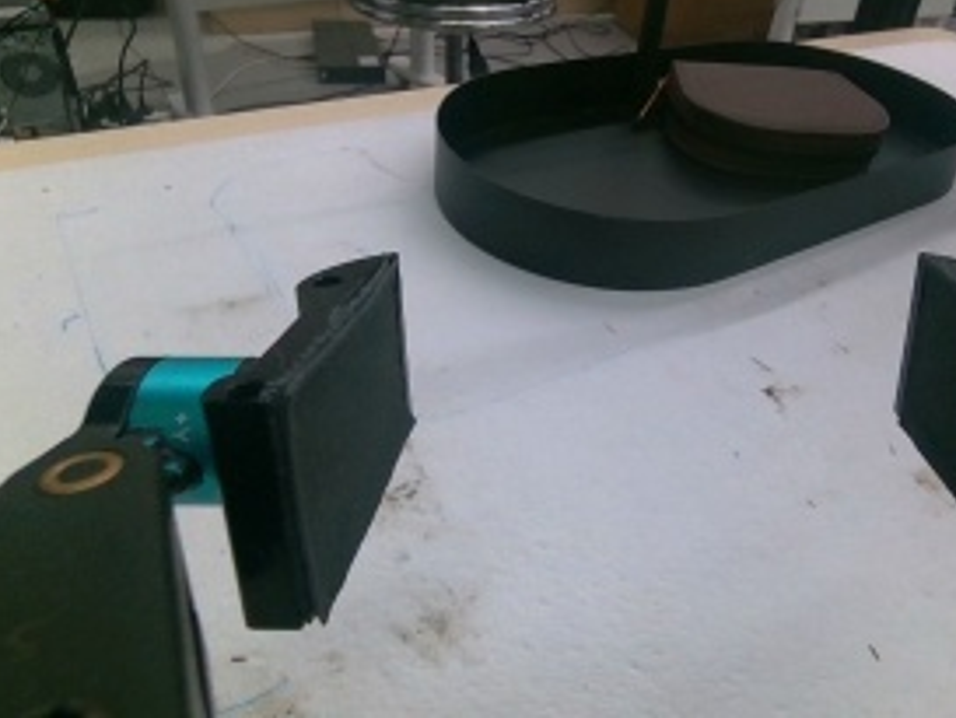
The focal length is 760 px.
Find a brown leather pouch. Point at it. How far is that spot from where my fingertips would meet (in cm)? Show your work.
Where the fingertips would meet: pixel (653, 348), depth ≈ 11.4 cm
Brown leather pouch: pixel (765, 120), depth ≈ 36.1 cm
Ahead = object depth − fingertip depth = 36.1 − 11.4 = 24.7 cm
Right of the fingertips ≈ 7.4 cm
Down from the fingertips ≈ -9.2 cm
Straight-line distance = √(ahead² + right² + down²) = √(24.7² + 7.4² + (-9.2)²) = 27.4 cm
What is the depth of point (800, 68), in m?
0.46
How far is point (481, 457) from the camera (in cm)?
20.9
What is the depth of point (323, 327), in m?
0.08
